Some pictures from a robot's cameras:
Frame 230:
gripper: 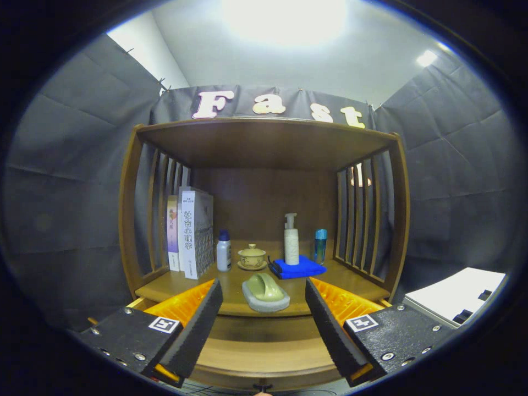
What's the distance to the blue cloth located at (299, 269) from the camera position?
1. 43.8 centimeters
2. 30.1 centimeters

1

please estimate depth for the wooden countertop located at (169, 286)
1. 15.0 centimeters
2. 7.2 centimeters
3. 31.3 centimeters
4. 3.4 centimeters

3

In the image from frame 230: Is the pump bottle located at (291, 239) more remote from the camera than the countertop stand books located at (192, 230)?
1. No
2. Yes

2

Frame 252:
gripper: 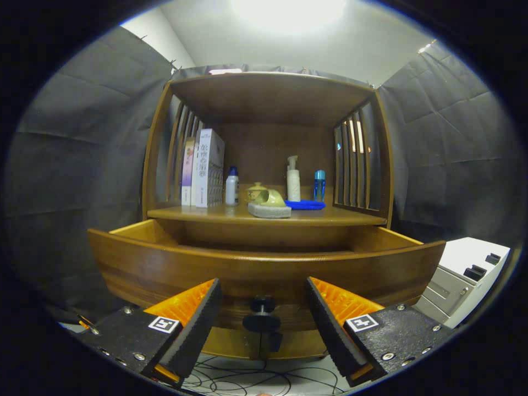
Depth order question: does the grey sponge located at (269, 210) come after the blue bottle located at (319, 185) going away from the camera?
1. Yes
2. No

2

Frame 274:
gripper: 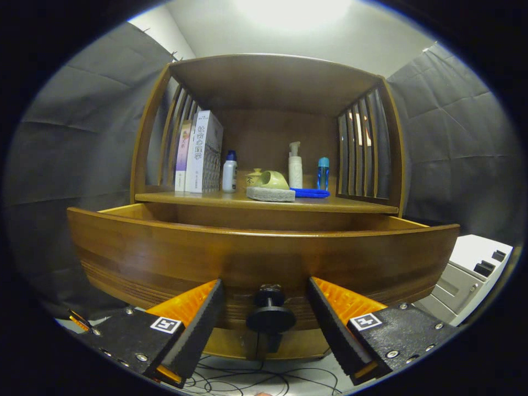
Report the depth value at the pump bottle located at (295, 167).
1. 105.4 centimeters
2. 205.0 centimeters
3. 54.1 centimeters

3

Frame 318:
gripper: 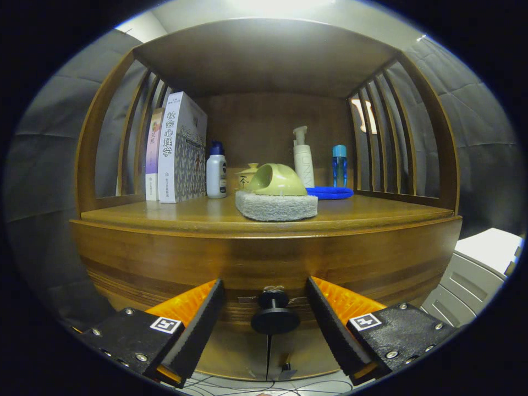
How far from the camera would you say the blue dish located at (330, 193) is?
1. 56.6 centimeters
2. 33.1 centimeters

2

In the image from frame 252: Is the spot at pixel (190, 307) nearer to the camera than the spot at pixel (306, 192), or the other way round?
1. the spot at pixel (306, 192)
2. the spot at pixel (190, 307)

2

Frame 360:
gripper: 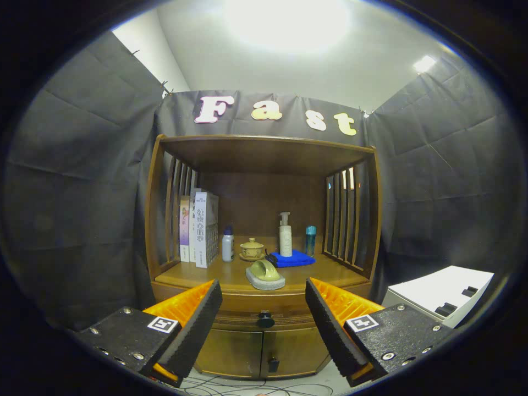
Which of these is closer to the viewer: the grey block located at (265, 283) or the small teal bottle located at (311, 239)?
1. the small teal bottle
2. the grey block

2

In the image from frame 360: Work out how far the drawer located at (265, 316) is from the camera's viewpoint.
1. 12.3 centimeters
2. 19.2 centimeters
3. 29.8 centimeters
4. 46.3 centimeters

3

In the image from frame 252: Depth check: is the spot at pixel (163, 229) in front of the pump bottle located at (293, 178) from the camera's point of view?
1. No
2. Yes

2

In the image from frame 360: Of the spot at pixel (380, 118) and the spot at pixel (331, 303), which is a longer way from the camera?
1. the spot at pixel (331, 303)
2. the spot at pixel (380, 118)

2

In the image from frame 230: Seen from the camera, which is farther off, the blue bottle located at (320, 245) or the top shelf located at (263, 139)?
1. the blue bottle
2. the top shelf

1

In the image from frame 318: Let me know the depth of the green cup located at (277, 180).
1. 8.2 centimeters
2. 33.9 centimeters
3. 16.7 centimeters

3

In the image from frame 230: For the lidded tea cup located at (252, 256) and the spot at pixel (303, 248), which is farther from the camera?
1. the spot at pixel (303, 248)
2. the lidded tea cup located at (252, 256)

1

